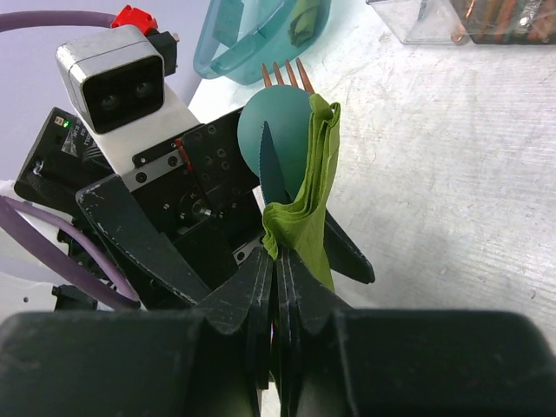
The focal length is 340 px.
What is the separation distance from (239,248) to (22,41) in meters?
0.637

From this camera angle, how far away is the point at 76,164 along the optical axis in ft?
0.718

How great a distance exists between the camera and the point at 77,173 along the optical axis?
8.67 inches

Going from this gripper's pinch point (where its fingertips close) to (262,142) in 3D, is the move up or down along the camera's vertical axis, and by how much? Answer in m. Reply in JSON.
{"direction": "up", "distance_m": 0.045}

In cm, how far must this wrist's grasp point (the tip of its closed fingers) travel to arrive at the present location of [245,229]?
8.0

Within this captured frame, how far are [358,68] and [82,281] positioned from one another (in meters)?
0.360

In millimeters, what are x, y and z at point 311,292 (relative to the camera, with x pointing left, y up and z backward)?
(-9, -22, -91)

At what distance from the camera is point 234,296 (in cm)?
8.8

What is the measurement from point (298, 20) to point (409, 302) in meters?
0.381

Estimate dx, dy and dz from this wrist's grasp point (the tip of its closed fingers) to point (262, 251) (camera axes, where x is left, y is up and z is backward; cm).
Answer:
(0.2, 0.2, 1.6)

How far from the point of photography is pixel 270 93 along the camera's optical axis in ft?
0.478

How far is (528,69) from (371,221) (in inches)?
6.49

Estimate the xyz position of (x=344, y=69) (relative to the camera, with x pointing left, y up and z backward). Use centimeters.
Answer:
(-8.3, 16.8, -41.5)

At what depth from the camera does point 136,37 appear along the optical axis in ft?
0.531

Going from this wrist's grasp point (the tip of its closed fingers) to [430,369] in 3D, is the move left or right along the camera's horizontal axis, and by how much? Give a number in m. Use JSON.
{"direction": "right", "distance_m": 0.016}

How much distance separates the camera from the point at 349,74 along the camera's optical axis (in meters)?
0.404

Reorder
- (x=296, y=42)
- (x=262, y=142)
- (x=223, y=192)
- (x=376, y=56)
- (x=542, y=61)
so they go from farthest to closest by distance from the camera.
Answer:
(x=296, y=42) → (x=376, y=56) → (x=542, y=61) → (x=223, y=192) → (x=262, y=142)

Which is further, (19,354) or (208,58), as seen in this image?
(208,58)

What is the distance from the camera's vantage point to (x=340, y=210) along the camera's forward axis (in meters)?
0.335

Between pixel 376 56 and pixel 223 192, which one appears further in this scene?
pixel 376 56

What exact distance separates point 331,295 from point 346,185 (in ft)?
0.861

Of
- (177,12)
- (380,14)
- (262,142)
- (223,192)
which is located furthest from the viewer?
(177,12)

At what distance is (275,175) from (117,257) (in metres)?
0.092

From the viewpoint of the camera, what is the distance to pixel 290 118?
5.62 inches

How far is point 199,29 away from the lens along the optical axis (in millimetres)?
758

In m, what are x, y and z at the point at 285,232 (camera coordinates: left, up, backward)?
(-0.004, -0.010, -0.132)

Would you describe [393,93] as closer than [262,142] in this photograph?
No
